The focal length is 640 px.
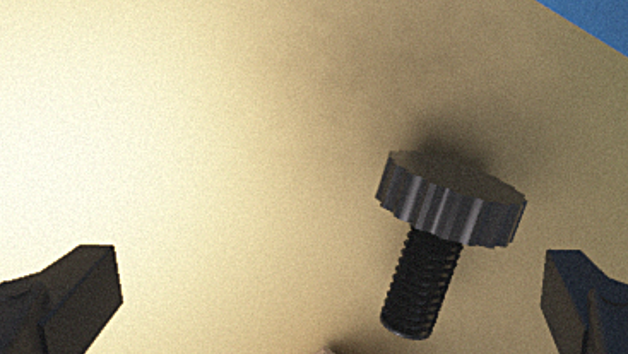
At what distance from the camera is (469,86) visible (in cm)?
17.7

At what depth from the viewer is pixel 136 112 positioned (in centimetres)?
18.5

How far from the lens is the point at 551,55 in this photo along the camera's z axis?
0.568ft

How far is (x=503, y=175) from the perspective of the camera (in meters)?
0.18

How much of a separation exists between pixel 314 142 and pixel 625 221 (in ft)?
0.32

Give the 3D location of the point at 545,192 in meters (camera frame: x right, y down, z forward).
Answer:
(0.069, 0.005, 0.183)

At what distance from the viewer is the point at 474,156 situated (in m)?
0.18

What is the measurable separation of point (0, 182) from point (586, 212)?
0.17 metres

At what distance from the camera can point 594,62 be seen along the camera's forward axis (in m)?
0.17

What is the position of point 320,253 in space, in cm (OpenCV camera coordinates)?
(0.2, 2.3, 19.3)

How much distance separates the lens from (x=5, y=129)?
7.44 inches

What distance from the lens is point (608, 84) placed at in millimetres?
174

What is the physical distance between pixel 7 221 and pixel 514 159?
0.479 ft
